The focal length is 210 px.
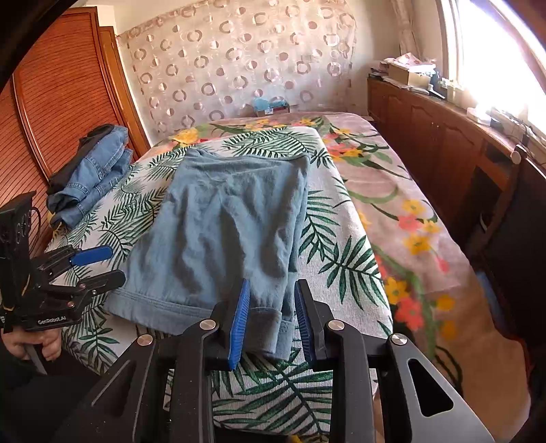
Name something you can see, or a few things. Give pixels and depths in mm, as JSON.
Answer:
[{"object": "patterned curtain", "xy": [239, 61], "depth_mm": 1491}, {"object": "bed", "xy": [341, 259], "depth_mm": 192}]

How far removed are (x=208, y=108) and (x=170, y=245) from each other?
2.139m

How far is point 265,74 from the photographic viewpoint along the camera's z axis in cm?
160.5

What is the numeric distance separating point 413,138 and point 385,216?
1.099 m

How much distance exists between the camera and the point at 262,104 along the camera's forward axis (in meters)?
1.749

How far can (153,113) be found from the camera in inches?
71.12

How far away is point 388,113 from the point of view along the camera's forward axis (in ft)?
4.545

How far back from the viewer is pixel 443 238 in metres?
0.465

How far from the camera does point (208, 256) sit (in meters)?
0.204

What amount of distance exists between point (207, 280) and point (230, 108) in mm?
2140

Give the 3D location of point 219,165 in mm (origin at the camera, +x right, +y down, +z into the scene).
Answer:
(-81, -106, 312)

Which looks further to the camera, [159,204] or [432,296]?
[432,296]

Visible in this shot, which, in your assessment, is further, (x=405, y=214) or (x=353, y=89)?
(x=353, y=89)

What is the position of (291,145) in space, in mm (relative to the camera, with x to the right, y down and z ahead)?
(40, -168, 380)

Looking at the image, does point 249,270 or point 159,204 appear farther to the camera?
point 159,204

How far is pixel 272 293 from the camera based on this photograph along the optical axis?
0.162 m

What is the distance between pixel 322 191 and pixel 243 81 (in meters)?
2.004

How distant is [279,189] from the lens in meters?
0.259
